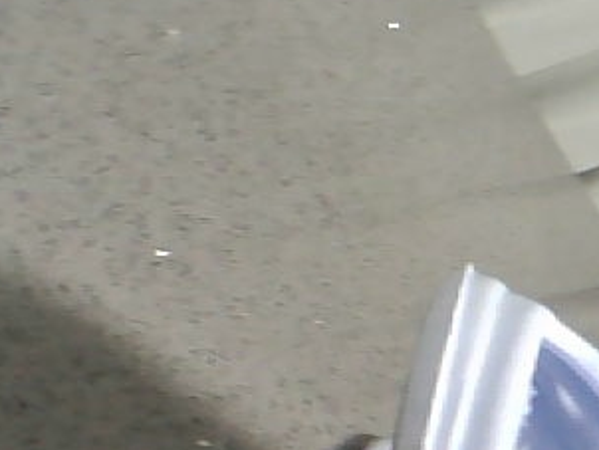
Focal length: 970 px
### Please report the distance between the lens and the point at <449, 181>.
535 mm

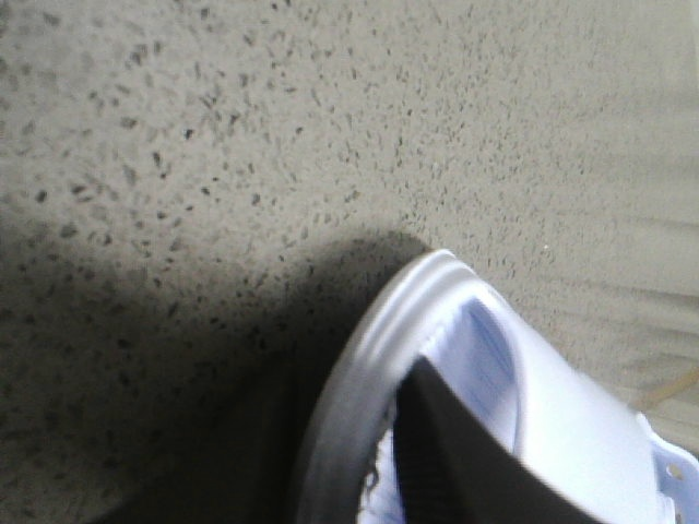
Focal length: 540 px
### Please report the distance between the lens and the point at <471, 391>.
148 mm

